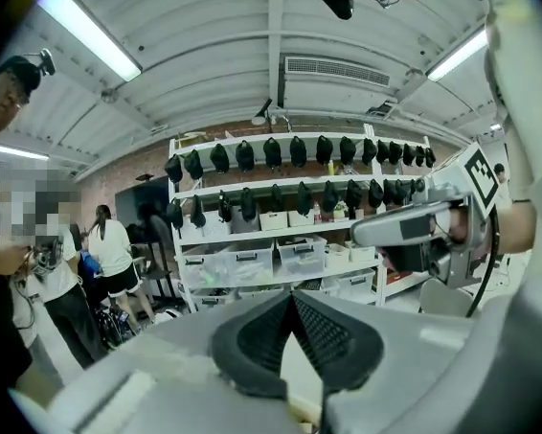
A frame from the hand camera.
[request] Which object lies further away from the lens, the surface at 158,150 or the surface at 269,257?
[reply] surface at 158,150
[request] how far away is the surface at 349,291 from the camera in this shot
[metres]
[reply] 1.2
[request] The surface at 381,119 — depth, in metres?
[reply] 1.5
